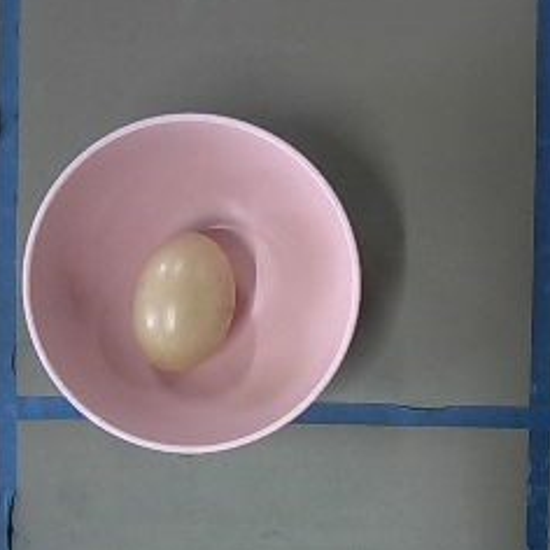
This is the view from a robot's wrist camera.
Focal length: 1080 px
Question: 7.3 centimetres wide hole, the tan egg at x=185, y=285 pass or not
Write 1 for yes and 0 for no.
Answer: 1

